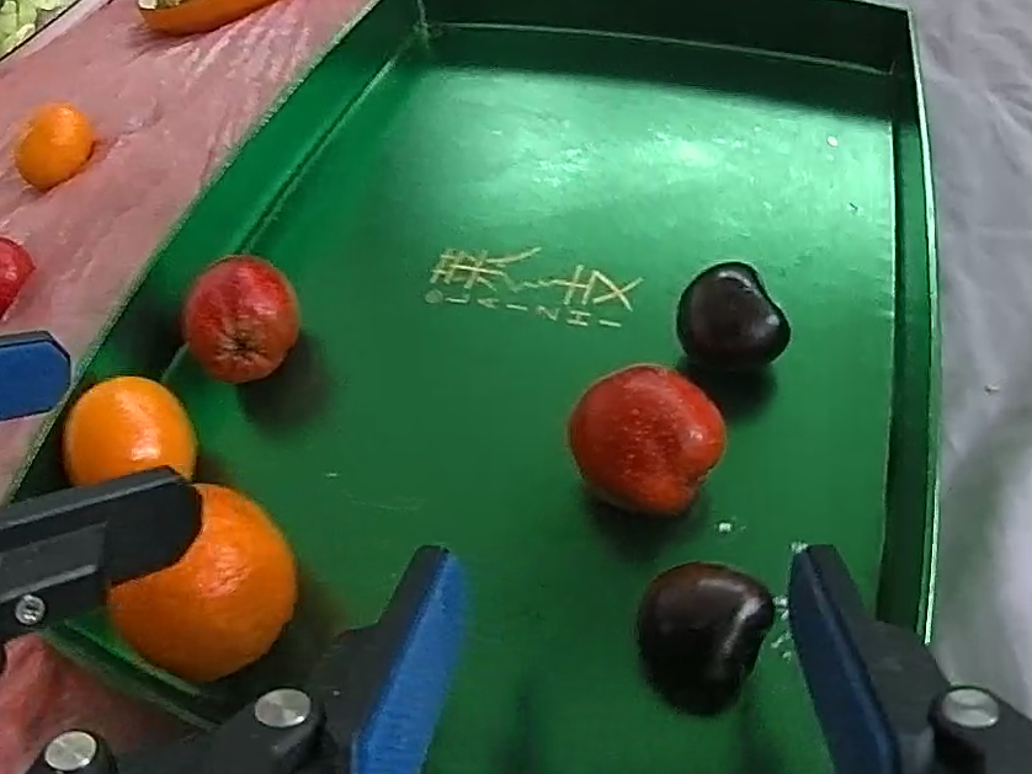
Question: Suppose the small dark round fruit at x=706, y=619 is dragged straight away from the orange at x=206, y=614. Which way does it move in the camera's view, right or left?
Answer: Right

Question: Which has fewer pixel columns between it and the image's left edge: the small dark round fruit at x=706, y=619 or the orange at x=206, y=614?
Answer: The orange

